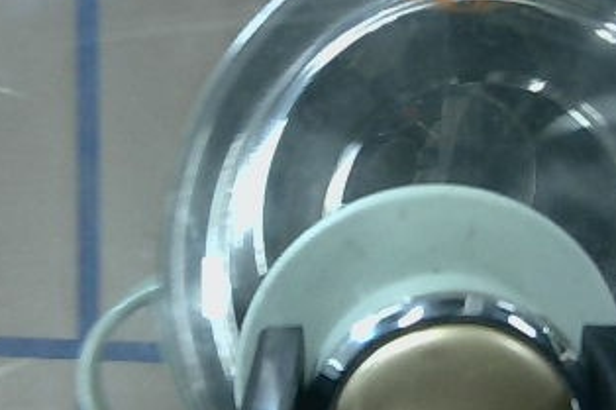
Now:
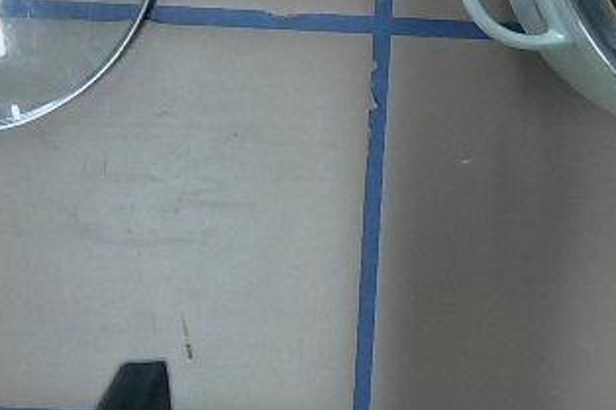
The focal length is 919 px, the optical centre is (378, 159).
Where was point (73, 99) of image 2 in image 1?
out of view
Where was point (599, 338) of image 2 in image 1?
out of view
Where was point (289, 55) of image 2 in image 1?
out of view
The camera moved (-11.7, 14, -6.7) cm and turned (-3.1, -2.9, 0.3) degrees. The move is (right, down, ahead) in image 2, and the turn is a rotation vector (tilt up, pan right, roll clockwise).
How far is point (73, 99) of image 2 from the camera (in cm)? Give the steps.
Same point in image 1: out of view, so can't triangulate
Estimated depth ≈ 50.8 cm
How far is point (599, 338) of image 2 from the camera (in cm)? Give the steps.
Same point in image 1: out of view, so can't triangulate
Estimated depth ≈ 53.8 cm
